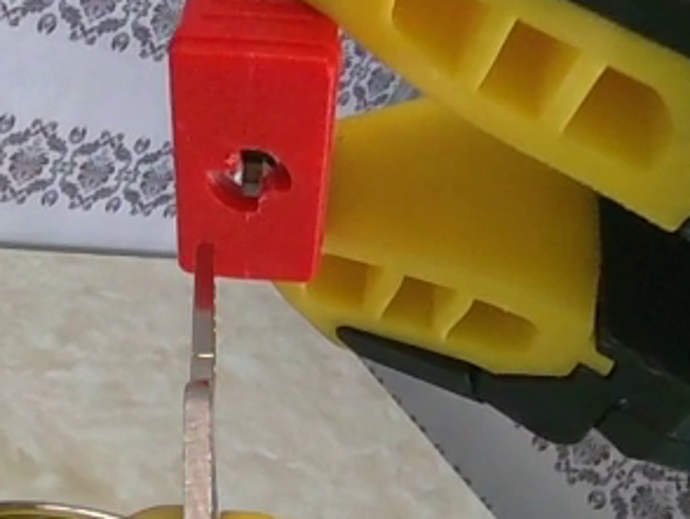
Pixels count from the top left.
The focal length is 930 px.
nearer the camera, the padlock at column 249, row 92 or the surface at column 132, row 508:
The padlock at column 249, row 92
depth reading for the key at column 200, row 428:
9.1 cm
the surface at column 679, row 243/the surface at column 449, row 400 closer to camera:
The surface at column 679, row 243
the surface at column 552, row 344 distance from lens:
13.1 cm
